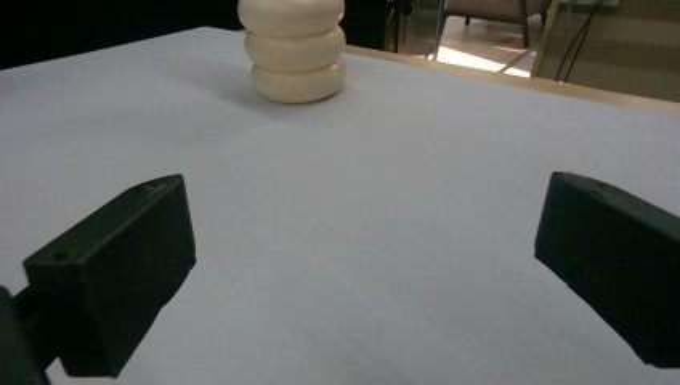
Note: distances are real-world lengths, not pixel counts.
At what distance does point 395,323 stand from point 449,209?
0.091 m

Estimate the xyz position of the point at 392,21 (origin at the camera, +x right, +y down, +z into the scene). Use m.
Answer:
(0.241, -0.775, 1.562)

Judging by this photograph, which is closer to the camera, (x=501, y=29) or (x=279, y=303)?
(x=279, y=303)

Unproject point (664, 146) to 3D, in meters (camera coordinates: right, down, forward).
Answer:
(0.254, -0.036, 0.269)

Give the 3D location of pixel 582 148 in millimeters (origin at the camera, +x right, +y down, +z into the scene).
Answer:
(193, -36, 273)

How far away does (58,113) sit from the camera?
363mm

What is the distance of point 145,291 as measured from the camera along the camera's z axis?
7.1 cm

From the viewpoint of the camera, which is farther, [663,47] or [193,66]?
[663,47]

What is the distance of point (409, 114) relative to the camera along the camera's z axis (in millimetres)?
333

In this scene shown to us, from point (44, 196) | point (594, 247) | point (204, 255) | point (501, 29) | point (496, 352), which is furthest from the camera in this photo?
point (501, 29)

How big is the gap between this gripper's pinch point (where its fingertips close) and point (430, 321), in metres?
0.074

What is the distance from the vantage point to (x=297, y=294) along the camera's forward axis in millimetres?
172

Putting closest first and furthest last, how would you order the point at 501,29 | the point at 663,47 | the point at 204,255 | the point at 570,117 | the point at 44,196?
the point at 204,255, the point at 44,196, the point at 570,117, the point at 663,47, the point at 501,29

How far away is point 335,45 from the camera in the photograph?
0.338m

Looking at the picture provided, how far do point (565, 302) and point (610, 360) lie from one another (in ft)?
0.092

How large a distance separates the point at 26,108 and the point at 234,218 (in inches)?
13.17

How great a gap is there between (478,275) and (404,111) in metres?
0.203

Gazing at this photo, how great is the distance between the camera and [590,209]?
2.92 inches

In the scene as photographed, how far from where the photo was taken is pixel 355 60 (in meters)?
0.479

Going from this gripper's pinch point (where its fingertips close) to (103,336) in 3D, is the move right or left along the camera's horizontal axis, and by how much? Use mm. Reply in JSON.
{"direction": "left", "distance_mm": 50}

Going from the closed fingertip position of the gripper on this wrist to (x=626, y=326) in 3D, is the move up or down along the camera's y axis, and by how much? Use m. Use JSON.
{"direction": "down", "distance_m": 0.018}

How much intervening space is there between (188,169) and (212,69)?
25.0cm

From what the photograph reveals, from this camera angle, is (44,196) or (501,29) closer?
(44,196)

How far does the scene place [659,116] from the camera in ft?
1.020

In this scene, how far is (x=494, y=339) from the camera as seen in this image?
0.149 m

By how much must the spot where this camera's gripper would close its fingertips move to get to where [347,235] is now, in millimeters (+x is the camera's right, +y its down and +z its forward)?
(-4, 16, 92)

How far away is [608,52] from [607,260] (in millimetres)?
1529
